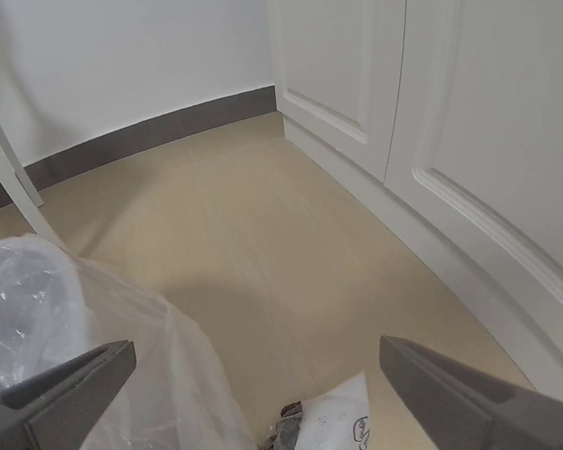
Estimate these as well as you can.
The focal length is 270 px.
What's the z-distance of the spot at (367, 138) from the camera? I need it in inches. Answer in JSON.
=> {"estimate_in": 15.9}
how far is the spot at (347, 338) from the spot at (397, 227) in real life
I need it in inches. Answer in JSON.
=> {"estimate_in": 8.1}
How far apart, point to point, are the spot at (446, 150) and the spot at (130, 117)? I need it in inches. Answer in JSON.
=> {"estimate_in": 31.2}
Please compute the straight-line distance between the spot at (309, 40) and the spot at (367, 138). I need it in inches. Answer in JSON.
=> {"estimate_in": 8.5}
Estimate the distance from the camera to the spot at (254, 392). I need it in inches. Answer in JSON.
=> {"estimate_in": 11.3}
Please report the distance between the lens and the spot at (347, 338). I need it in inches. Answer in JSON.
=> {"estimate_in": 13.0}
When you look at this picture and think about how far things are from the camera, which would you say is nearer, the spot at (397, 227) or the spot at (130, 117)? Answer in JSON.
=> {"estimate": "spot at (397, 227)"}
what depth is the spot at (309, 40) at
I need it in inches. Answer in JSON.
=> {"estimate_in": 16.7}
